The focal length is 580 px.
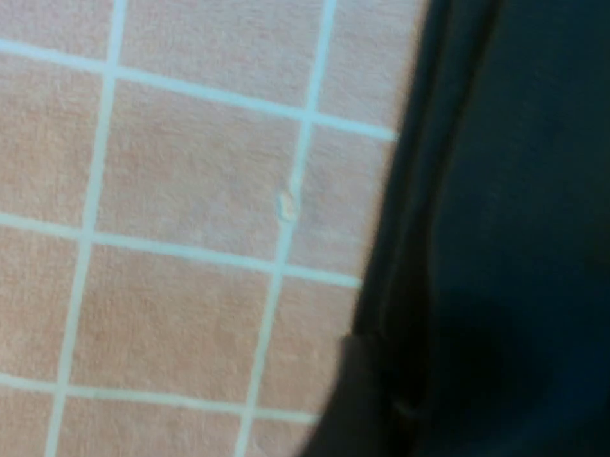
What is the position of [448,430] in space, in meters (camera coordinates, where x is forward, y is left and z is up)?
(0.159, -0.039, -0.055)

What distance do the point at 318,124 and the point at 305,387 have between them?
69 millimetres

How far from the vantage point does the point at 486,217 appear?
150 millimetres

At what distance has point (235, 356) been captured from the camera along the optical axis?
0.492 feet

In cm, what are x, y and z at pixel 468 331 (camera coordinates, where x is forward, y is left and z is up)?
(15.5, -4.3, -2.7)

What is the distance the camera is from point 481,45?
0.144 m

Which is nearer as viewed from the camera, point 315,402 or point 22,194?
point 22,194

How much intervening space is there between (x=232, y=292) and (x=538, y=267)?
8.0cm

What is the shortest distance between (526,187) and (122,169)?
10.1cm

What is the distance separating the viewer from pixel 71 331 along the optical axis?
0.140 meters

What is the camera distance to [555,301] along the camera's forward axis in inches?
6.14

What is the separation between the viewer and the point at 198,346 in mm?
147

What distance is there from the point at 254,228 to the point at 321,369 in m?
0.043

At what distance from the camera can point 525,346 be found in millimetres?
157

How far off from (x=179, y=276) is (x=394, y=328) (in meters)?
0.058

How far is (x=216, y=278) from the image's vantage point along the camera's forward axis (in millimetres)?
146

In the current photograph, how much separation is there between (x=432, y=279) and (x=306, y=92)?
0.058 metres

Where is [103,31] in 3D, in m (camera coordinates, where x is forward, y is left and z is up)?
(0.133, 0.046, 0.045)

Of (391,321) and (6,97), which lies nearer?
(6,97)

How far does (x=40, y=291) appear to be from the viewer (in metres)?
0.138

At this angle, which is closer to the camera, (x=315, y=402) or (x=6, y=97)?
(x=6, y=97)
